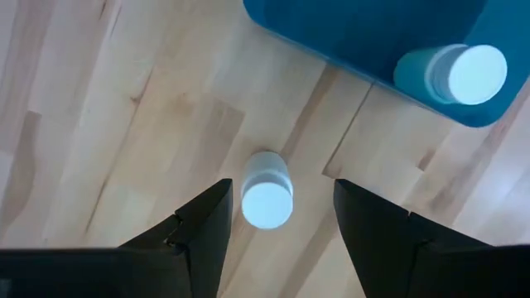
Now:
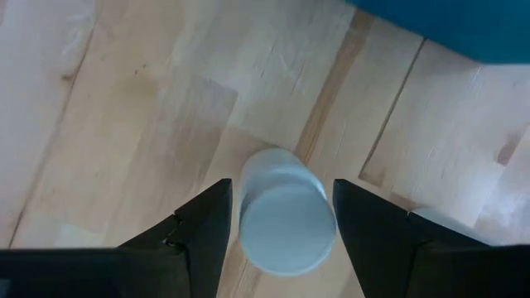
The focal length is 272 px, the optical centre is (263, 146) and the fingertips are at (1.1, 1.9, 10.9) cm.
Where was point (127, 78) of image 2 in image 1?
[174, 101]
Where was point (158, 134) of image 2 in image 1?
[193, 137]
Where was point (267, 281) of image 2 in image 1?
[259, 234]
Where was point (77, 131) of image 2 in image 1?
[140, 133]
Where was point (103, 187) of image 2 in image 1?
[156, 170]
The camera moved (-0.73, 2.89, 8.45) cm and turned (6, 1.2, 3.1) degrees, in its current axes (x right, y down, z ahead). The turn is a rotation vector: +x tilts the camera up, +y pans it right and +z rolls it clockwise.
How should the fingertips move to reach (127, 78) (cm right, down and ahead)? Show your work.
In image 1: (174, 101)
Lens distortion: small
With the camera's turn undone = (174, 101) rotated by (-6, -1.2, -3.1) degrees = (167, 135)
Parallax in y = 135 - 78 = 57 px
Pixels from centre = 135 - 146 = -11 px
Depth = (focal length · move down - pixels from centre · move ahead) / parallax = (272 · 2.89 - (-11) · 8.45) / 57 = (786.08 - (-92.95)) / 57 = 879.03 / 57 = 15.4 cm
Right of the camera = (x - centre x) · depth / focal length = (127 - 263) · 15.4 / 272 = -7.7 cm
Down from the camera = (y - centre y) · depth / focal length = (78 - 146) · 15.4 / 272 = -3.9 cm
Offset = (right, down, depth) - fingertips = (-7.7, -3.9, 15.4) - (1.1, 1.9, 10.9) = (-8.8, -5.8, 4.5) cm
Between the fingers? no
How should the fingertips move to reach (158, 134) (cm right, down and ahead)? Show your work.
In image 1: (193, 137)
Lens distortion: small
With the camera's turn undone = (193, 137) rotated by (-6, -1.2, -3.1) degrees = (187, 170)
Parallax in y = 170 - 134 = 36 px
Pixels from centre = 170 - 146 = 24 px
Depth = (focal length · move down - pixels from centre · move ahead) / parallax = (272 · 2.89 - 24 · 8.45) / 36 = (786.08 - 202.8) / 36 = 583.28 / 36 = 16.2 cm
Right of the camera = (x - centre x) · depth / focal length = (158 - 263) · 16.2 / 272 = -6.3 cm
Down from the camera = (y - centre y) · depth / focal length = (134 - 146) · 16.2 / 272 = -0.7 cm
Offset = (right, down, depth) - fingertips = (-6.3, -0.7, 16.2) - (1.1, 1.9, 10.9) = (-7.4, -2.6, 5.3) cm
Between the fingers? no
